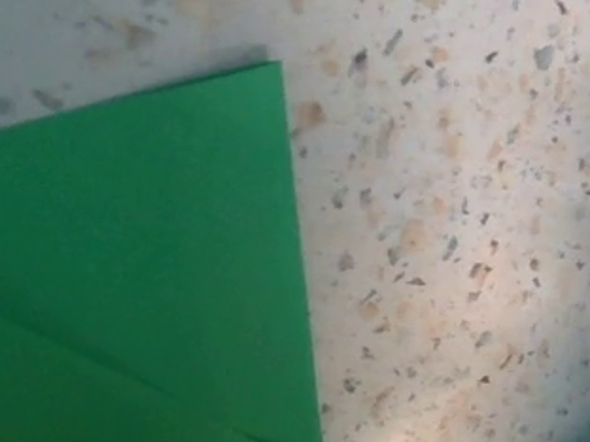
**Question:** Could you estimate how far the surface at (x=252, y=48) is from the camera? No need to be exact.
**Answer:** Around 75 mm.

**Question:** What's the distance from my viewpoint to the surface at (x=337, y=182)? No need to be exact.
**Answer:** It's about 87 mm away.

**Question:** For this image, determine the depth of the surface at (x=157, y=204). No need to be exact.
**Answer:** 70 mm.

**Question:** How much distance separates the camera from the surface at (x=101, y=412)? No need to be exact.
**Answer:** It's roughly 71 mm from the lens.

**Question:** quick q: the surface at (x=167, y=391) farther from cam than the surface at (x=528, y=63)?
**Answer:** no

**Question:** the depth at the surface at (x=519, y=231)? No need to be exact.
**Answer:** The camera is 114 mm from the surface at (x=519, y=231).

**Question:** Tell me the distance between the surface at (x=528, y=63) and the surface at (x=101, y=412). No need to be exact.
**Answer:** Looks like 74 mm.

